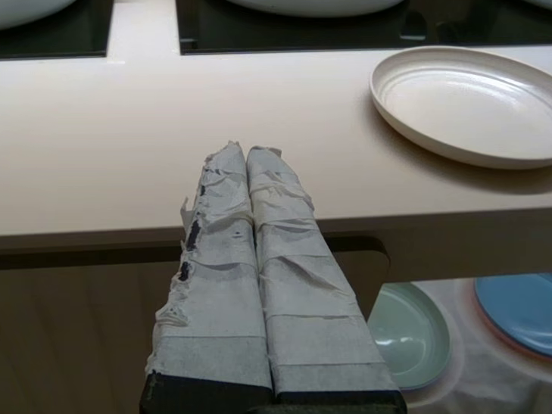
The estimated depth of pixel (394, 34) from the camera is 64.1 cm.
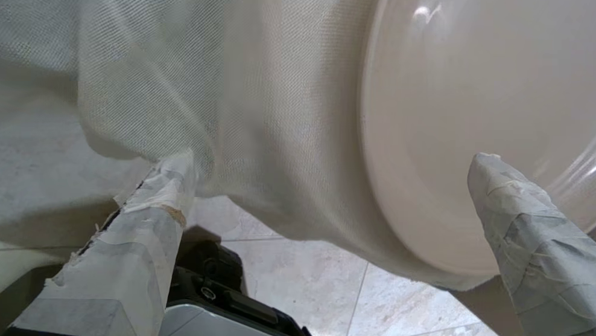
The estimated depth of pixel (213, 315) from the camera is 46.5 cm.
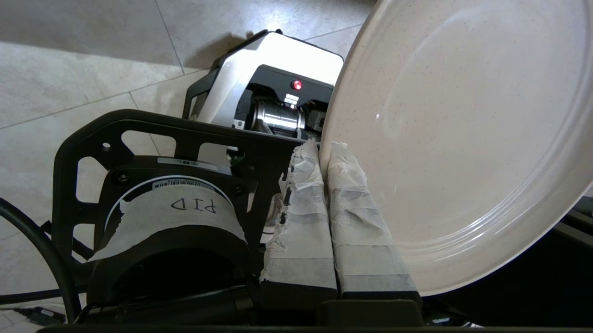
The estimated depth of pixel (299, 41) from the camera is 85.1 cm.
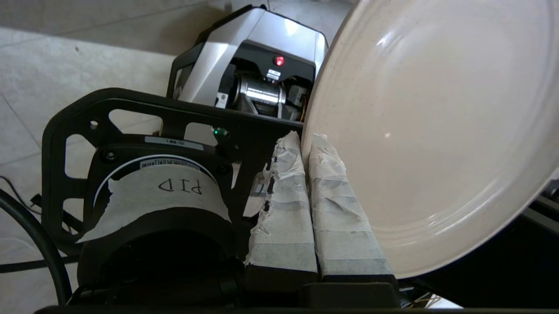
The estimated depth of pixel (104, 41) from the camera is 89.5 cm.
